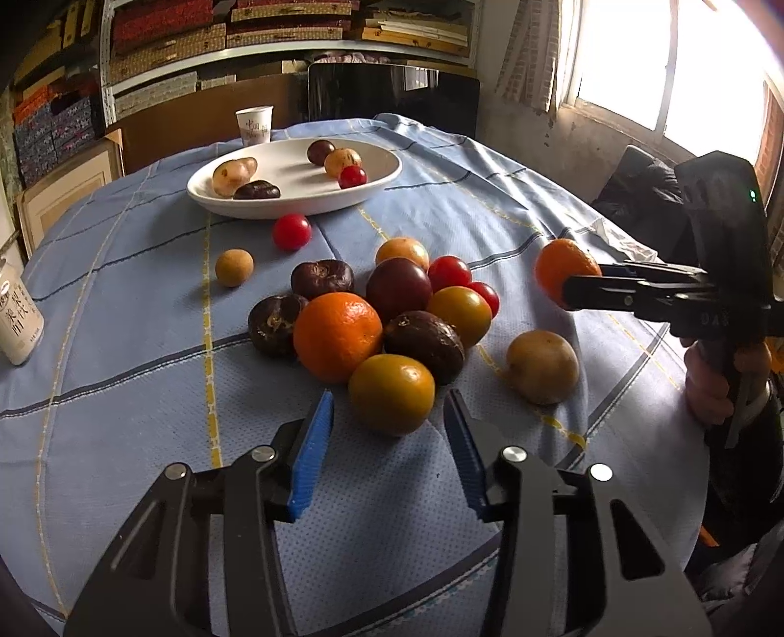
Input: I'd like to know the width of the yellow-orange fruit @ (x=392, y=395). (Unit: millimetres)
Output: 37 mm.
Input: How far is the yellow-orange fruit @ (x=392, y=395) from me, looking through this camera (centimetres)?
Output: 11.5 cm.
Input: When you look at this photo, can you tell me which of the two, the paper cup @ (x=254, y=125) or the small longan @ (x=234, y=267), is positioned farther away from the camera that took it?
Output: The paper cup.
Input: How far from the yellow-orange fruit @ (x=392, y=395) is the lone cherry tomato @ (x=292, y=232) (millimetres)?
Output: 165 mm.
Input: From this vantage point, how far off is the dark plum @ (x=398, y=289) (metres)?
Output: 0.170 m.
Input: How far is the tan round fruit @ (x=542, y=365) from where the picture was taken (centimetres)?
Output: 13.7 cm.
